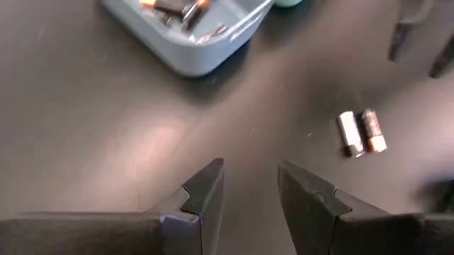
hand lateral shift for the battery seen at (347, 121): right by 0.128m
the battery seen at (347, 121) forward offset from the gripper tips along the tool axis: 0.157m
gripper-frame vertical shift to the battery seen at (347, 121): down by 0.026m
